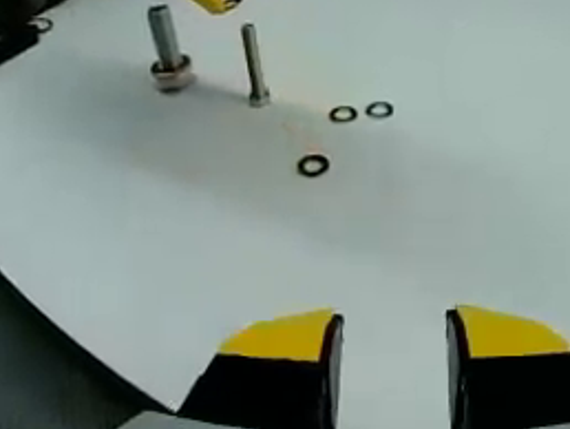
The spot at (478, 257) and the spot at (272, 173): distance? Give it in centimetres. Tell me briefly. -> Roughly 13.0 cm.
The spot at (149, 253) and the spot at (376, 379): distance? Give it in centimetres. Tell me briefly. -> Roughly 13.7 cm.
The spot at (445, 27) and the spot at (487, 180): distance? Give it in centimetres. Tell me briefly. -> Roughly 21.0 cm.
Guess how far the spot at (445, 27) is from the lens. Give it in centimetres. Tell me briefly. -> The spot at (445, 27) sits about 38.8 cm away.
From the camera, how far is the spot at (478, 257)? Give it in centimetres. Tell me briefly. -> The camera is 21.5 cm from the spot at (478, 257).
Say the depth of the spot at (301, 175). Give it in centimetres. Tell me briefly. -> About 27.8 cm.
